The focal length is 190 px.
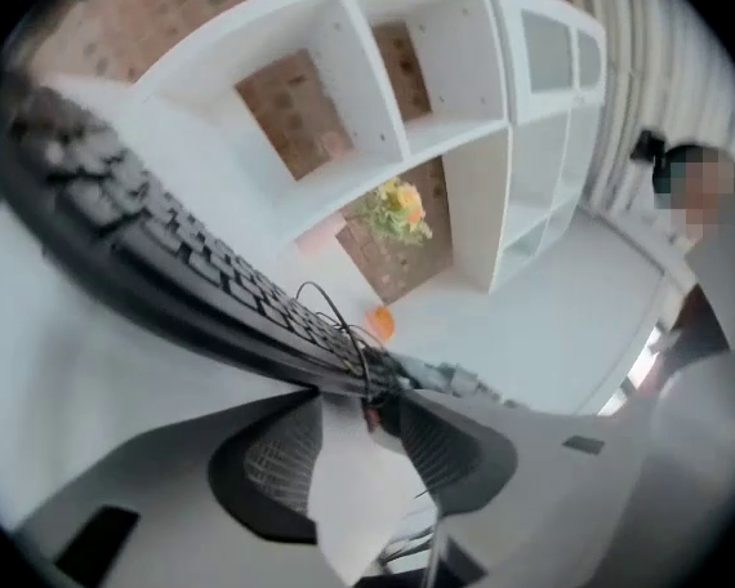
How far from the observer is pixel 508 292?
0.736 m

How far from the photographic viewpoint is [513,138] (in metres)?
0.473

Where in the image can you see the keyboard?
[185, 275]

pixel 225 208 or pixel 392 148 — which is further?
pixel 392 148

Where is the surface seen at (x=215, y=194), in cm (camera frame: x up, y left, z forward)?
(11.6, 17.4, 17.5)

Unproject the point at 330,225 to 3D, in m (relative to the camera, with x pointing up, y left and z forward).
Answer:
(0.154, 0.081, 0.414)

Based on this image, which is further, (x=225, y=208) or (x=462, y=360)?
(x=462, y=360)

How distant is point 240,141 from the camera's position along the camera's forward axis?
0.961ft

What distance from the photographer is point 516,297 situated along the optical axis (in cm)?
71.2

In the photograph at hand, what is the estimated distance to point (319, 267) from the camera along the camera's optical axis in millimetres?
502

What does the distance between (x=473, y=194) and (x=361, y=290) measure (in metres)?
0.513

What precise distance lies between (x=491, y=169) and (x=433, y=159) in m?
0.261

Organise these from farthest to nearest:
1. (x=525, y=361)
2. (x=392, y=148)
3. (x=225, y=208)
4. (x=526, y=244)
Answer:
(x=526, y=244), (x=525, y=361), (x=392, y=148), (x=225, y=208)

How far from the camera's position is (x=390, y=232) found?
15.26 inches

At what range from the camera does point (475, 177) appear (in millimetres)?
446

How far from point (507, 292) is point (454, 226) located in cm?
36.8

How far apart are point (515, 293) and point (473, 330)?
0.253m

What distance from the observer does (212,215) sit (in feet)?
0.514
